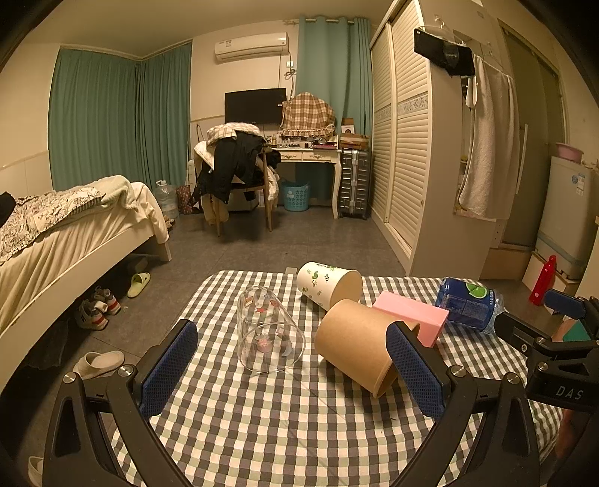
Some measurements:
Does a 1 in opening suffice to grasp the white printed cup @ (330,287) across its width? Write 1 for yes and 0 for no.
0
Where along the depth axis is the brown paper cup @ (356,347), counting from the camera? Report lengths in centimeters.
18.9
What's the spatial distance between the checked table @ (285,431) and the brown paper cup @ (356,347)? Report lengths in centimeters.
10.6
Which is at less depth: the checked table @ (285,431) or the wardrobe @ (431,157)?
checked table
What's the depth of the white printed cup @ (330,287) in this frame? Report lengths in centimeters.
29.0
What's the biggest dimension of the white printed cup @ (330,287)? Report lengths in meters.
0.099
